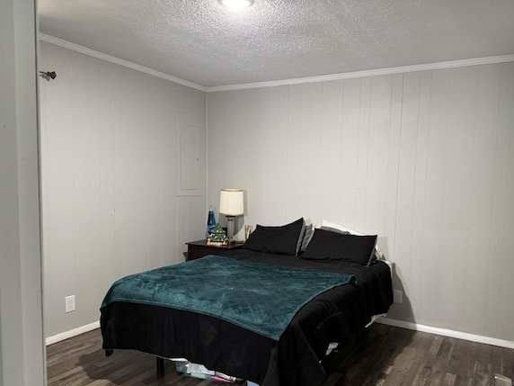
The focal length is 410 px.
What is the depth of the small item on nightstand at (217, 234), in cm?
451.2
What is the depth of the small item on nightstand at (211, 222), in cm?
490.0
